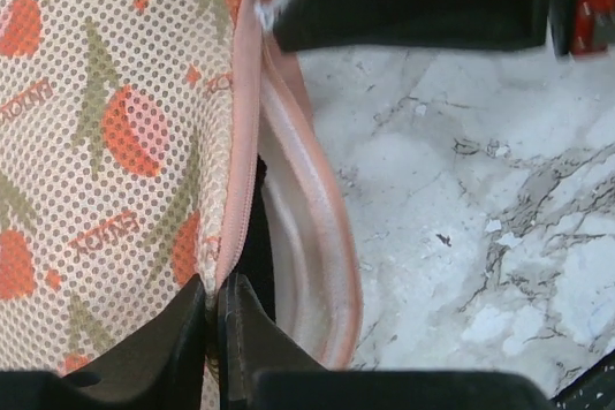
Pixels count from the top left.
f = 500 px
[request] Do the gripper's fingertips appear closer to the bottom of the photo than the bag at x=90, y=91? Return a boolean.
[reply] true
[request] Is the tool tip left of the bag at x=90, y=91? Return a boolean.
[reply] false
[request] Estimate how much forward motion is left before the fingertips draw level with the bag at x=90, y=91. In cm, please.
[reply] 5.3 centimetres
